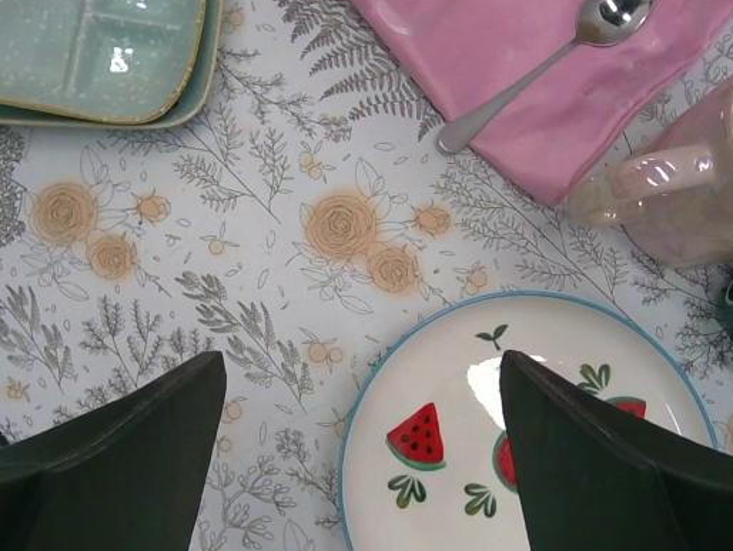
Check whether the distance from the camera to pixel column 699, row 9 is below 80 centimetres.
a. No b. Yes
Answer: b. Yes
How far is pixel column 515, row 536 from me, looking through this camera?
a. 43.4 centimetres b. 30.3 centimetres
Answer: b. 30.3 centimetres
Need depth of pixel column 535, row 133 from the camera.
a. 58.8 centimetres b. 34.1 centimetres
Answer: b. 34.1 centimetres
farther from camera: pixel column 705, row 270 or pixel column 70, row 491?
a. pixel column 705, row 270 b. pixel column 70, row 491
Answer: a. pixel column 705, row 270
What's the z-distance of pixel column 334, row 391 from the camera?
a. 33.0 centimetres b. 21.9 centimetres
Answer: a. 33.0 centimetres
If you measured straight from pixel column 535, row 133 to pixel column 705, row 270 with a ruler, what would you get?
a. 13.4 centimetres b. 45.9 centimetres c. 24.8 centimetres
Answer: a. 13.4 centimetres
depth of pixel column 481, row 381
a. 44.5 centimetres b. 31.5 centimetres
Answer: b. 31.5 centimetres
